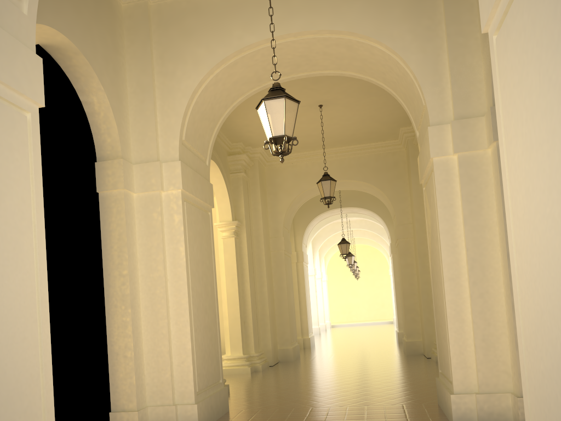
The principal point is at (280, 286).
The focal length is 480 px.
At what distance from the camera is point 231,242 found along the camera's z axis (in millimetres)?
13590

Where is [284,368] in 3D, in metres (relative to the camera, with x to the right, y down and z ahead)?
(0.12, 2.32, 13.75)

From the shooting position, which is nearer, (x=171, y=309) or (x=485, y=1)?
(x=485, y=1)

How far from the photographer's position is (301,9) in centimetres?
685

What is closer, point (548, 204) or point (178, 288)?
point (548, 204)

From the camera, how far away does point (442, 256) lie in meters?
6.39

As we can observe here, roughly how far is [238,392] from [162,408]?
3435mm

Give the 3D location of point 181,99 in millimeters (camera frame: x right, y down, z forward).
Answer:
(-1483, -2796, 7155)

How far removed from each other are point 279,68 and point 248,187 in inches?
266

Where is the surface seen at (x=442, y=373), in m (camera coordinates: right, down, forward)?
(2.52, 1.34, 7.43)

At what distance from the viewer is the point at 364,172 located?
1506 centimetres

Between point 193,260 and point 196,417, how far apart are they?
7.68ft

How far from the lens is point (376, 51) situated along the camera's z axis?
697cm

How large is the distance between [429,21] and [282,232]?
371 inches

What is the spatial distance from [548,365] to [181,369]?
5265 mm

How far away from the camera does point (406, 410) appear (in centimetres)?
741

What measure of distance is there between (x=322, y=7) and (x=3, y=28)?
179 inches

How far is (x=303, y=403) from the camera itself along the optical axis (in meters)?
8.54

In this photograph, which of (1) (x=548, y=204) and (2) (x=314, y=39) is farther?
(2) (x=314, y=39)

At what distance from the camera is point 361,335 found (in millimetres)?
24755

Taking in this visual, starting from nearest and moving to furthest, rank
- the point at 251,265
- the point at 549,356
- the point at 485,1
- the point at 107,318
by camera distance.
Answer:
the point at 549,356
the point at 485,1
the point at 107,318
the point at 251,265

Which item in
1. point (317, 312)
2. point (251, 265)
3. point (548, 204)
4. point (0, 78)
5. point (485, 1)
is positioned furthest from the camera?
point (317, 312)

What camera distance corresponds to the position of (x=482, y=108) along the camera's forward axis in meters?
6.26
